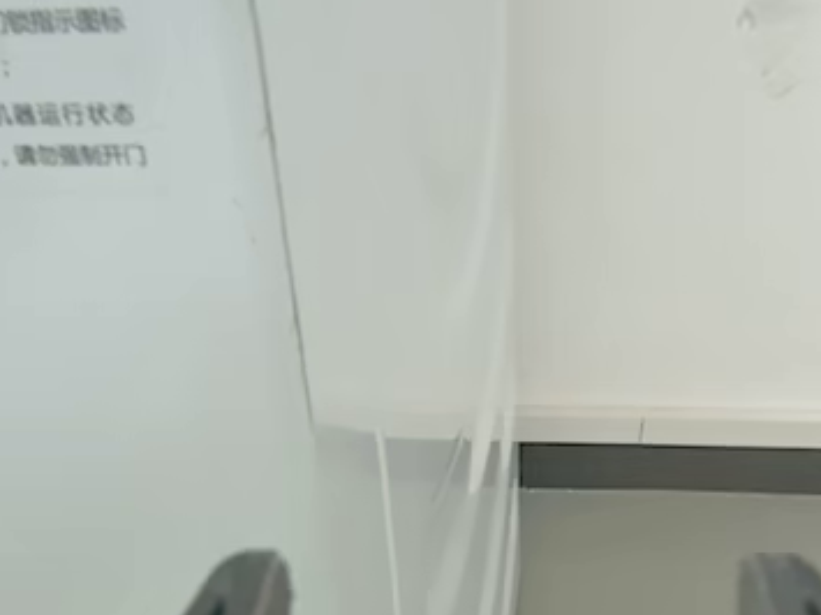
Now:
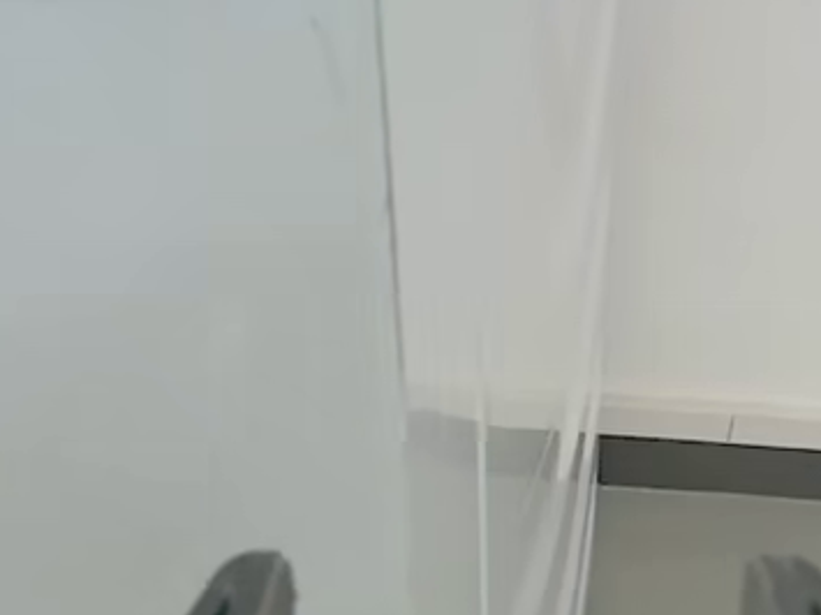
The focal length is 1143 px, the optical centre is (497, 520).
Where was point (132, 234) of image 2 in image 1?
[118, 339]
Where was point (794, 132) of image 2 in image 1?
[680, 160]
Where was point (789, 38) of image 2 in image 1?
[670, 76]
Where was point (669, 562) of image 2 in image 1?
[589, 555]
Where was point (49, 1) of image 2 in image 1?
[58, 192]
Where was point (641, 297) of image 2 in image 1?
[552, 313]
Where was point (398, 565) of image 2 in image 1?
[319, 559]
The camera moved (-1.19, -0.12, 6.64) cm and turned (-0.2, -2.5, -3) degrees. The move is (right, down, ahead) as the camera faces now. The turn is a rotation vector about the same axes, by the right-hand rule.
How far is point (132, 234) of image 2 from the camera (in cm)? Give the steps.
In image 1: (118, 339)
Lens distortion: small
With the camera's turn undone = (118, 339) rotated by (0.2, 2.5, 3) degrees = (182, 319)
Shift in y = 319 - 234 = 85 px
Pixels from centre = 319 - 520 = -201 px
Depth = (focal length * move down - pixels from centre * move ahead) / shift = (1143 * (-0.12) - (-201) * 6.64) / 85 = (-137.16 - (-1334.64)) / 85 = 1197.48 / 85 = 14.1 cm
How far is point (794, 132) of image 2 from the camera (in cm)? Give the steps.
In image 1: (680, 160)
Lens distortion: small
With the camera's turn undone = (680, 160) rotated by (0.2, 2.5, 3) degrees = (751, 164)
Shift in x = 751 - 794 = -43 px
Pixels from centre = 751 - 497 = 254 px
Depth = (focal length * move right - pixels from centre * move ahead) / shift = (1143 * (-1.19) - 254 * 6.64) / (-43) = (-1360.17 - 1686.56) / (-43) = -3046.73 / (-43) = 70.9 cm
